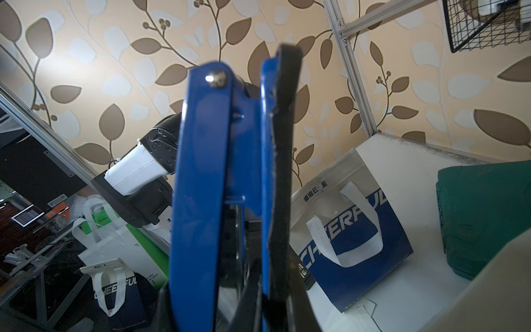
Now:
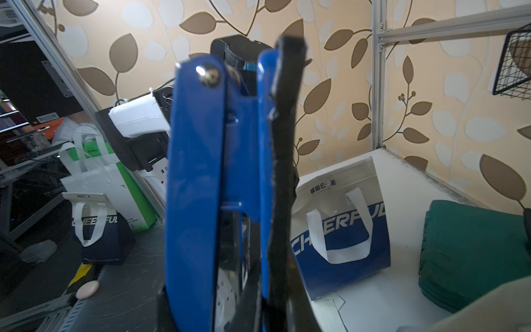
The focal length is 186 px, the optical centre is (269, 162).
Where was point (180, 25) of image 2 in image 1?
[156, 82]
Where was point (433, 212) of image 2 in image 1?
[441, 182]
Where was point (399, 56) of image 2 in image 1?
[364, 44]
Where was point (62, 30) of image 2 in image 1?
[55, 119]
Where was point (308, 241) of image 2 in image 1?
[316, 250]
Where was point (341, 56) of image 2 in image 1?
[310, 62]
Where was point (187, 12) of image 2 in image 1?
[159, 69]
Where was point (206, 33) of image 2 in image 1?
[180, 81]
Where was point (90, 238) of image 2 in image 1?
[114, 306]
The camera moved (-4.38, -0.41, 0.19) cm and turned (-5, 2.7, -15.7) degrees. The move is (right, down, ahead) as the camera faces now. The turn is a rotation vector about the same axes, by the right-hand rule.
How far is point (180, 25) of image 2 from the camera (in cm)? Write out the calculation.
Same point in image 1: (156, 82)
Lens distortion: small, but non-square pixels can throw off triangulation
Estimated depth ≈ 56.8 cm
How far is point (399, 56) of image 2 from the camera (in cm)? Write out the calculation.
Same point in image 1: (364, 44)
Lens distortion: small, but non-square pixels can throw off triangulation
Estimated depth ≈ 64.2 cm
